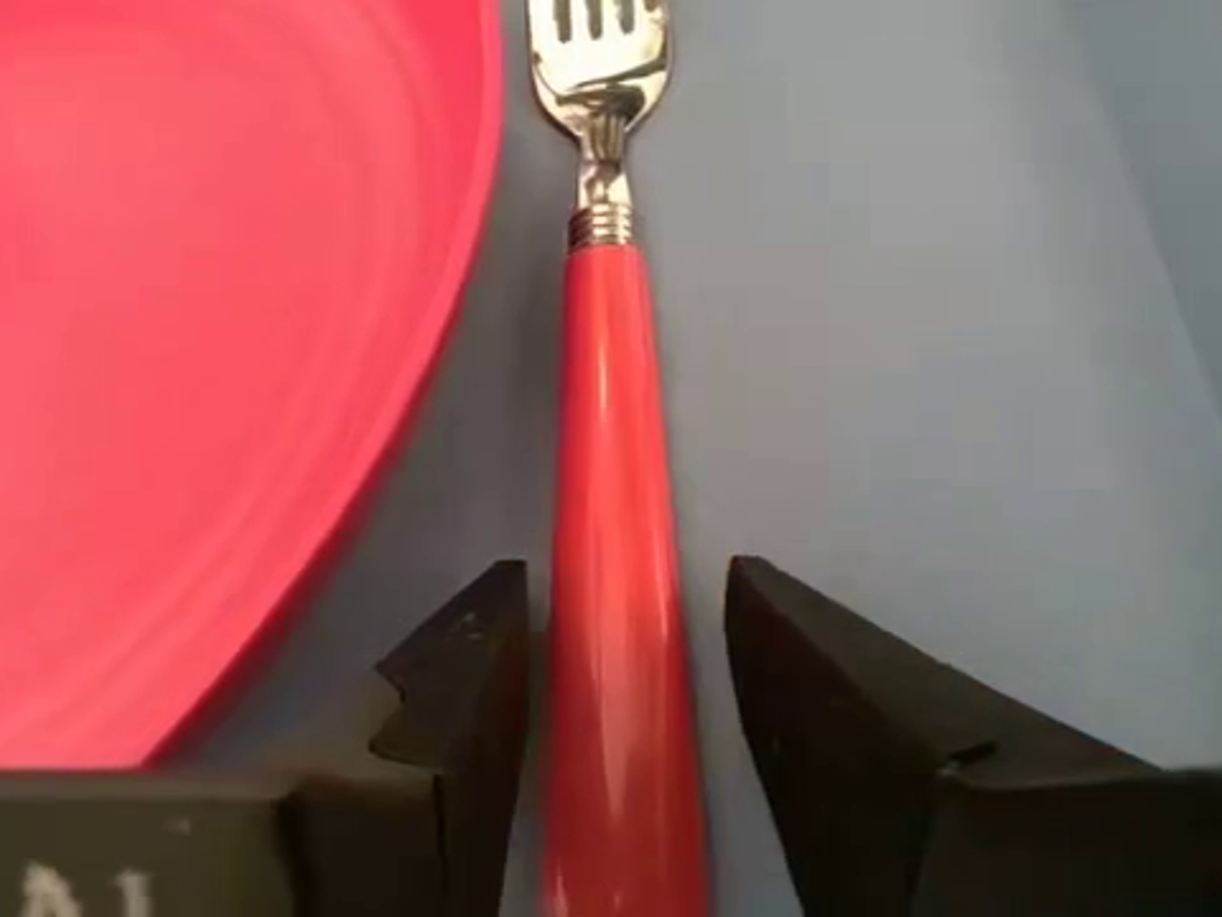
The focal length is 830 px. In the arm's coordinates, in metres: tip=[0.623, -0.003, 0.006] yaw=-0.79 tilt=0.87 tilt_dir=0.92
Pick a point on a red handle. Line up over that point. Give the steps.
Red handle: pixel (609, 485)
Where the gripper would land: (627, 608)
Gap right in the picture ≈ -0.001 m
Gap up in the picture ≈ 0.011 m
Picture right, in the arm's axes = (cos(yaw), sin(yaw)) = (cos(-0.79), sin(-0.79)) = (0.704, -0.710)
Picture up, in the arm's axes = (-sin(yaw), cos(yaw)) = (0.710, 0.704)
Move = gap right · picture right + gap up · picture up = -0.001 · (0.704, -0.710) + 0.011 · (0.710, 0.704) = (0.007, 0.008) m
Target = tip + move = (0.623, -0.003) + (0.007, 0.008) = (0.630, 0.005) m
Length of the move = √(0.007² + 0.008²) = 0.011 m
Already lined up (within 0.02 m)? 0.011 < 0.02, so yes
